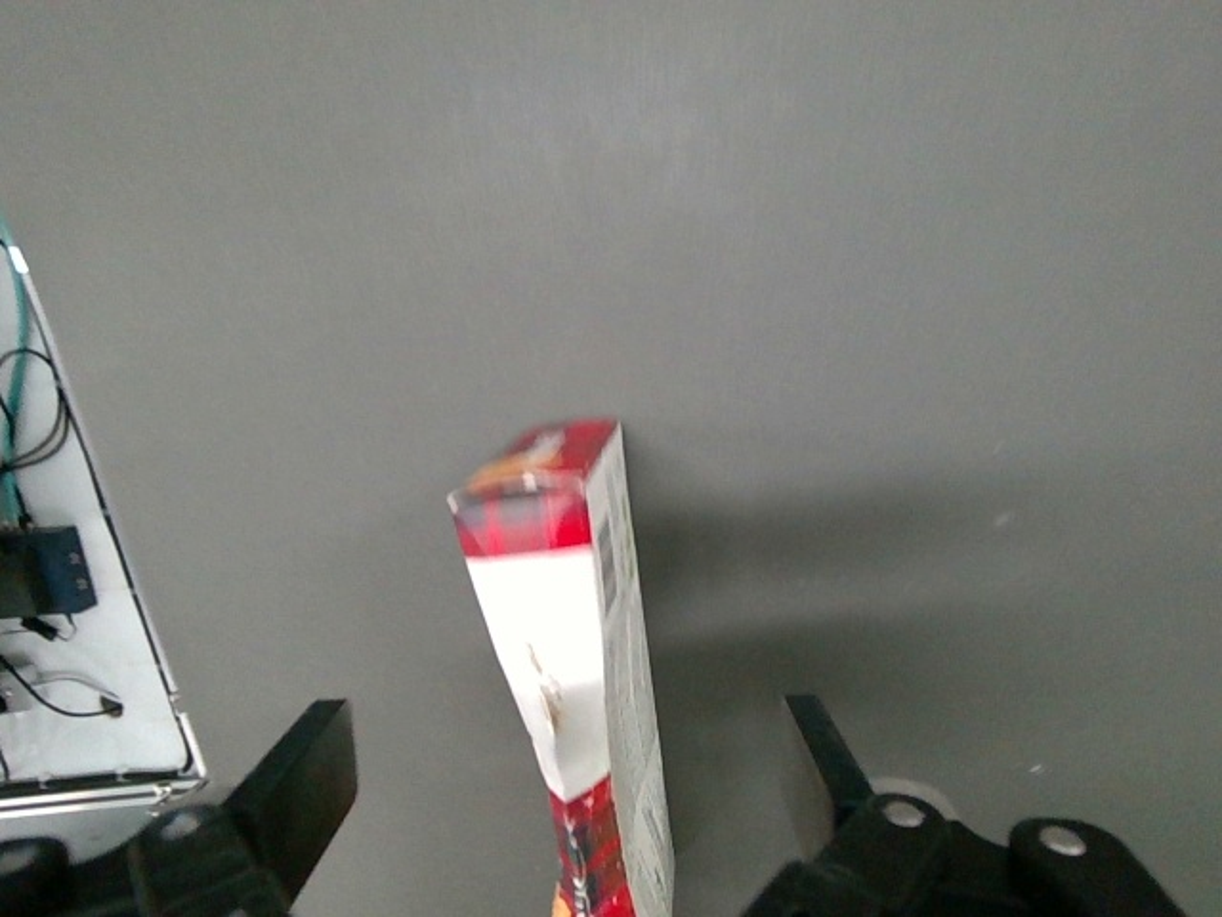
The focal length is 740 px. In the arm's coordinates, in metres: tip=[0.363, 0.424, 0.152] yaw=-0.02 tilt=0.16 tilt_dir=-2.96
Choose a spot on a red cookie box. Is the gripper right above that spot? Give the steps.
Red cookie box: pixel (573, 650)
Spot straight below the gripper: (602, 611)
Gap right in the image ~ -0.007 m
Gap up in the image ~ -0.010 m
Image right, in the arm's axes = (cos(yaw), sin(yaw)) = (cos(-0.02), sin(-0.02)) = (1.000, -0.020)
Image up, in the arm's axes = (-sin(yaw), cos(yaw)) = (0.020, 1.000)
Move = gap right * image right + gap up * image up = -0.007 * (1.000, -0.020) + (-0.010) * (0.020, 1.000) = (-0.007, -0.010) m
Target = tip + move = (0.363, 0.424) + (-0.007, -0.010) = (0.356, 0.414) m
Length of the move = sqrt((-0.007)**2 + (-0.010)**2) = 0.012 m
Lined up (within 0.02 m)? 0.012 < 0.02, so yes
